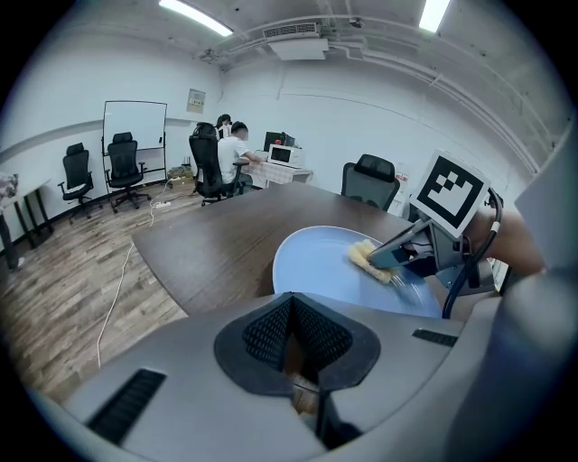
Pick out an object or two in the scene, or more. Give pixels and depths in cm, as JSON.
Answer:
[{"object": "plate", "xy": [325, 266], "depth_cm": 20.9}]

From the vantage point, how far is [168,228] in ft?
0.673

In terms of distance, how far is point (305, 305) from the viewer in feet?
0.282

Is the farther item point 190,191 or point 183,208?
point 190,191

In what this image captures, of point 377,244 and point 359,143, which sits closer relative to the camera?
point 377,244

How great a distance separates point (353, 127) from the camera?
2.020 m

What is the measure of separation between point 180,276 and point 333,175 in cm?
272.4

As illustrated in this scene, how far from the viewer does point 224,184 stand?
1.595 m

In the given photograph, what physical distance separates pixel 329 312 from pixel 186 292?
0.154m

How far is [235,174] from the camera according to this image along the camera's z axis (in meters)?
1.645

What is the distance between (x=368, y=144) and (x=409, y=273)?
8.848 ft

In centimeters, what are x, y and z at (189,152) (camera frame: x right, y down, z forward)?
(-263.7, -196.3, 282.7)

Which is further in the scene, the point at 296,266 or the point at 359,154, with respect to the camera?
the point at 359,154

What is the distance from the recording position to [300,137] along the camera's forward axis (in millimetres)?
2447

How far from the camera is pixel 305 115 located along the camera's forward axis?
225.1cm

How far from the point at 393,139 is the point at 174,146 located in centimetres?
464.7

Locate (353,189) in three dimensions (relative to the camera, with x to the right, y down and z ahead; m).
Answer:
(0.591, -0.360, 1.176)

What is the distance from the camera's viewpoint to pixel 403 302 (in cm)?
15.8
